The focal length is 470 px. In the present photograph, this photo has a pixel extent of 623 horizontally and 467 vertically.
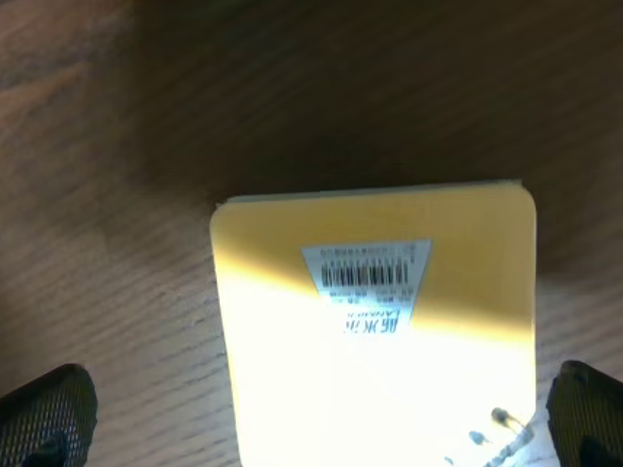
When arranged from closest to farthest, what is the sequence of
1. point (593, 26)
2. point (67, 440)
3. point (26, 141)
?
point (67, 440)
point (593, 26)
point (26, 141)

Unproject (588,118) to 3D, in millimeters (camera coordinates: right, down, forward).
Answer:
(70, -29, 118)

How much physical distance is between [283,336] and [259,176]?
0.043 metres

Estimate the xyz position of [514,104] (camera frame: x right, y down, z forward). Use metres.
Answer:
(0.052, -0.033, 0.119)

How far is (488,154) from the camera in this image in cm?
12.2

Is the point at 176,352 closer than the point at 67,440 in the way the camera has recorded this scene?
No

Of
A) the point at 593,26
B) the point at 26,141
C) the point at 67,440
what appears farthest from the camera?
the point at 26,141

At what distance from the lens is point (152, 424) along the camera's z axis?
0.149 metres

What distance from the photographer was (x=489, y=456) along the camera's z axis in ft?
0.402

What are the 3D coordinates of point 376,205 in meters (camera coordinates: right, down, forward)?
(0.016, -0.007, 0.114)

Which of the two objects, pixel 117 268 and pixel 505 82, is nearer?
pixel 505 82

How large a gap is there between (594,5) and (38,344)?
182 mm

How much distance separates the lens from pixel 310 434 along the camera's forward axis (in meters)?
0.128

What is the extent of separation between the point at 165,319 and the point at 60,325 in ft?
0.111

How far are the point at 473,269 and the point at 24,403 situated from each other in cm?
9.5

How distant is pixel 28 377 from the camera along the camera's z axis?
0.150 m

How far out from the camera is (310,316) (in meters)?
0.121

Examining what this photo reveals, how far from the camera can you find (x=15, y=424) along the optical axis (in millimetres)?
74

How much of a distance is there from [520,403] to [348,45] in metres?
0.101

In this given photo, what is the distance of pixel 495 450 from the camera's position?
122 millimetres

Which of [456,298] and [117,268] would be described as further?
[117,268]

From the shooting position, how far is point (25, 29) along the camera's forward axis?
128 mm

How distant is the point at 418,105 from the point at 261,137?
4.2 cm
